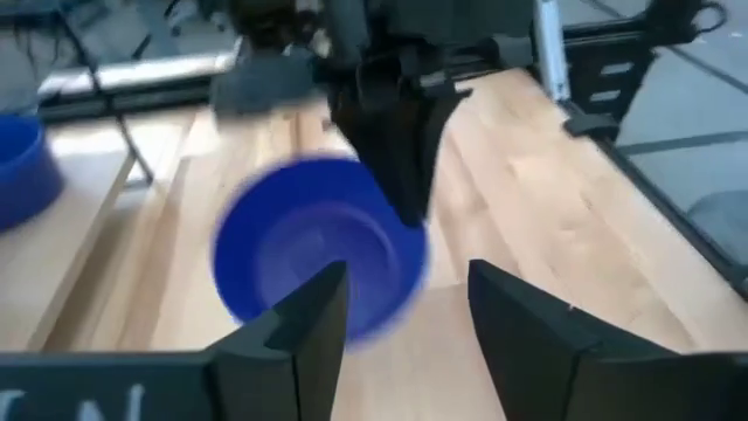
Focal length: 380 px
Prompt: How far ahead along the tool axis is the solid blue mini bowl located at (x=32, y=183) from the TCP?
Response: About 205 millimetres, forward only.

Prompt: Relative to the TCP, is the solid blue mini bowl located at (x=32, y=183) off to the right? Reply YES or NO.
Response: NO

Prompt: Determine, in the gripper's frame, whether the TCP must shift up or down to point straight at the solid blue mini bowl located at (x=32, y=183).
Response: You'd move down.

